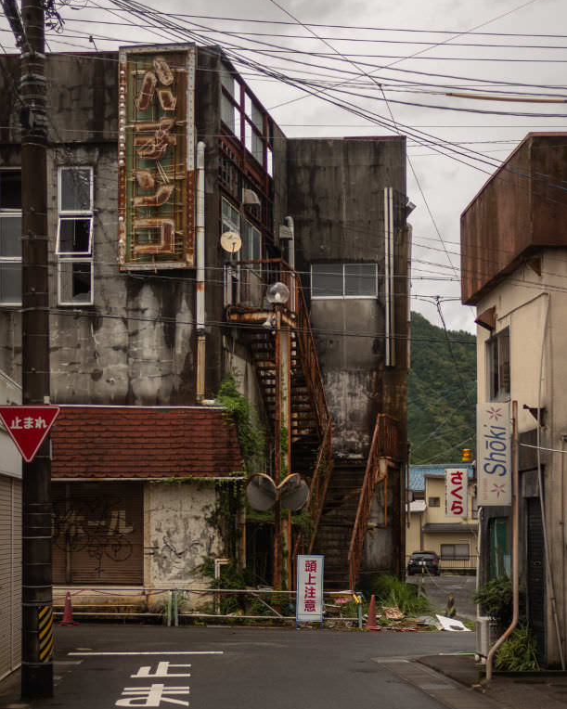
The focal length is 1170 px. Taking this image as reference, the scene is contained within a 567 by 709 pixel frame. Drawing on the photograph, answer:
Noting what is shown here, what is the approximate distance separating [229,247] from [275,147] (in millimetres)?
9529

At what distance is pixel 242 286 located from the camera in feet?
106

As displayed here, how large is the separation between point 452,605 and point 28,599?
70.5 ft

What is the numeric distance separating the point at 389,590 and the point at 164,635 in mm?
10697

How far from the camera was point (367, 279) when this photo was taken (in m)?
38.3

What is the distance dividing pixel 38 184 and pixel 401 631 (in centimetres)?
1606

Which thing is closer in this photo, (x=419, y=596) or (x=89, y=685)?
(x=89, y=685)

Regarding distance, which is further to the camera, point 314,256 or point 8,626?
point 314,256

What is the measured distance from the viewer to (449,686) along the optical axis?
1638 centimetres

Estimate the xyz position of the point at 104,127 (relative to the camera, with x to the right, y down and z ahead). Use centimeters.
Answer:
(-466, -590, 3009)

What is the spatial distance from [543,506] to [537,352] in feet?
7.91

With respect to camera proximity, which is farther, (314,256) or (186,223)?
(314,256)

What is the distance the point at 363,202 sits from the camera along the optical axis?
38725mm

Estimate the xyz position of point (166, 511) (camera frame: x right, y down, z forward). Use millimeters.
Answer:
(-2872, 3860, 28661)

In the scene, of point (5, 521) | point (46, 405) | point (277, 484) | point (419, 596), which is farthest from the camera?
point (419, 596)

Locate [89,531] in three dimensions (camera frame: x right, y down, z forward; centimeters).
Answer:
(-482, 439, 2895)

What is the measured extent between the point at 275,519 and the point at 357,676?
1143 cm

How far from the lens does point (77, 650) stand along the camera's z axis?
21.2 metres

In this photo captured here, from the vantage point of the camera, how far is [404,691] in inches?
620

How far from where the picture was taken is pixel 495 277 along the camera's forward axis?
2032 centimetres

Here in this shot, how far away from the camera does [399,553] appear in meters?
38.2

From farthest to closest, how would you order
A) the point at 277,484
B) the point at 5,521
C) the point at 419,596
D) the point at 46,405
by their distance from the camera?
the point at 419,596 > the point at 277,484 > the point at 5,521 > the point at 46,405

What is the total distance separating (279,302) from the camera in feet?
95.8
